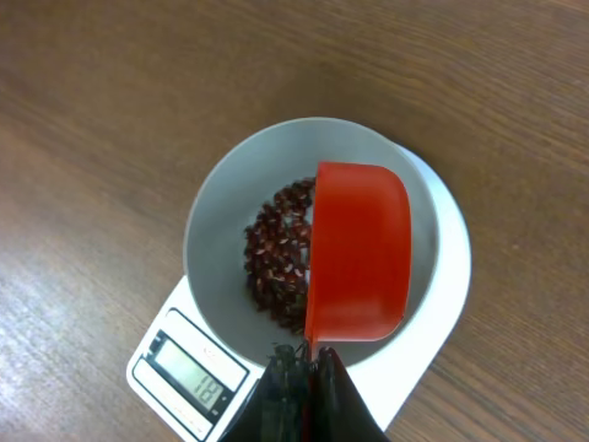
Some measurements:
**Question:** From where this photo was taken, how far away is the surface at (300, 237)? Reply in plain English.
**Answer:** Estimated at 226 millimeters.

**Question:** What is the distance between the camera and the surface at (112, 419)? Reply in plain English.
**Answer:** 278 millimeters or so.

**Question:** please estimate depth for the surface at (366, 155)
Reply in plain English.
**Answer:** 201 millimeters, roughly.

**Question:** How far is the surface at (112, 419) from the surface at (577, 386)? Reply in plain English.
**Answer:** About 293 millimeters apart.

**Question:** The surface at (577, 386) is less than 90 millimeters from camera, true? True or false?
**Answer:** false

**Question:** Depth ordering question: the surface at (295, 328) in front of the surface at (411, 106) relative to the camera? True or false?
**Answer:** true

